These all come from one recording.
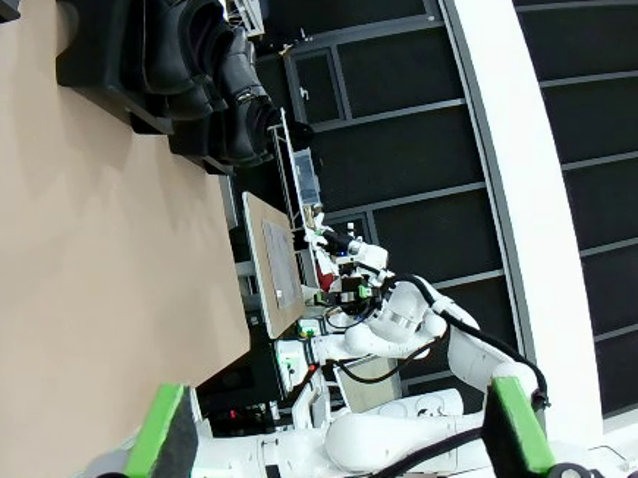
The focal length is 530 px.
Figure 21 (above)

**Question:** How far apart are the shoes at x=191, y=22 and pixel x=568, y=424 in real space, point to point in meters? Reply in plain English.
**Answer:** The actual distance between the shoes at x=191, y=22 and pixel x=568, y=424 is close to 4.91m.

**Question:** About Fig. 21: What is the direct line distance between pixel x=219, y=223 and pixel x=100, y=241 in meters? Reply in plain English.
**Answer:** The distance separating pixel x=219, y=223 and pixel x=100, y=241 is roughly 0.57m.

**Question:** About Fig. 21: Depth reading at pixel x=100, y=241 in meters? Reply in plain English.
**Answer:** The z-distance from the camera to pixel x=100, y=241 is 0.59m.

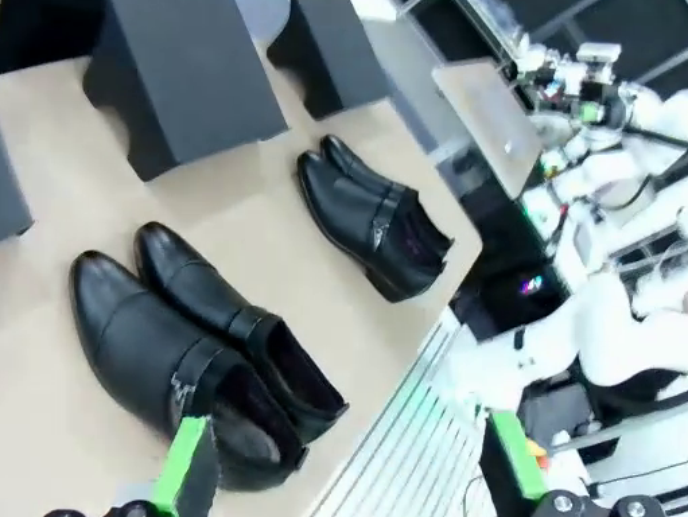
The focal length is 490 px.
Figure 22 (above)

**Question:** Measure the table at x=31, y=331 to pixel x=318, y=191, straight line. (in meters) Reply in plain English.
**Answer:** The table at x=31, y=331 and pixel x=318, y=191 are 0.44m apart.

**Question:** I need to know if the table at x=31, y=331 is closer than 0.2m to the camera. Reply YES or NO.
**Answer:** NO

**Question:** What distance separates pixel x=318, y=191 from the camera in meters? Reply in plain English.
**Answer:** Looking through the camera, pixel x=318, y=191 is about 0.70m away.

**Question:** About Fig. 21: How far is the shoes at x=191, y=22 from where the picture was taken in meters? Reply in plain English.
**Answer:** From the lens, the shoes at x=191, y=22 is about 0.61m away.

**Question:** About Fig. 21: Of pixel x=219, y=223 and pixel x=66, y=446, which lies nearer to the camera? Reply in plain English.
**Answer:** Pixel x=219, y=223 and pixel x=66, y=446 differ in depth, and the closer of them is pixel x=66, y=446.

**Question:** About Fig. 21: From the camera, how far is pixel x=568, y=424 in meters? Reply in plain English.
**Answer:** Measured from the camera, pixel x=568, y=424 is 4.36m away.

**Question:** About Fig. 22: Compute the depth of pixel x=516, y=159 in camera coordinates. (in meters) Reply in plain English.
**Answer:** The range from the camera to pixel x=516, y=159 is 2.12m.

